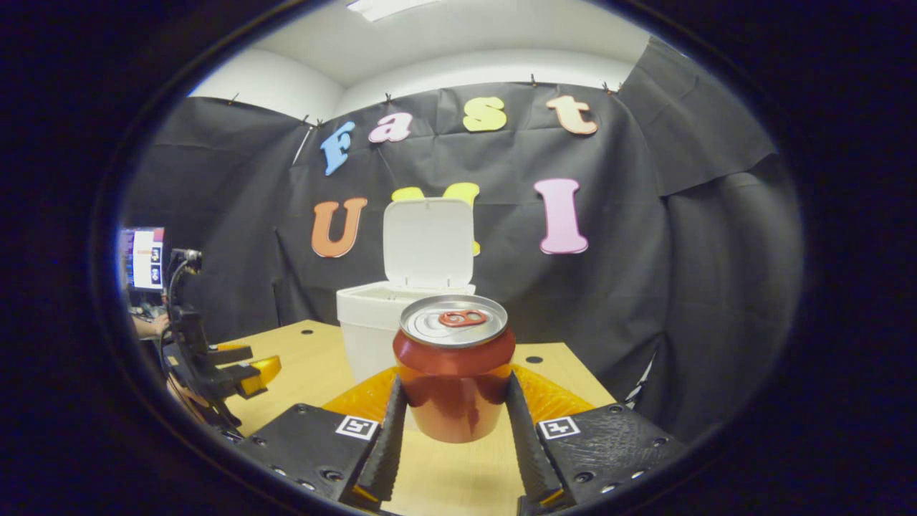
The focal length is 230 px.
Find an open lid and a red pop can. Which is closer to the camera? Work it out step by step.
Open lid: at (428, 244), depth ≈ 46.0 cm
Red pop can: at (454, 358), depth ≈ 9.1 cm
Depths: 9.1 < 46.0
Closer to the camera: red pop can
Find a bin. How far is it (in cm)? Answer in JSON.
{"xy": [369, 322], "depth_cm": 27.8}
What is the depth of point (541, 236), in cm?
72.5
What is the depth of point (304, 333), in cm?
74.8
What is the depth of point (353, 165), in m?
0.920
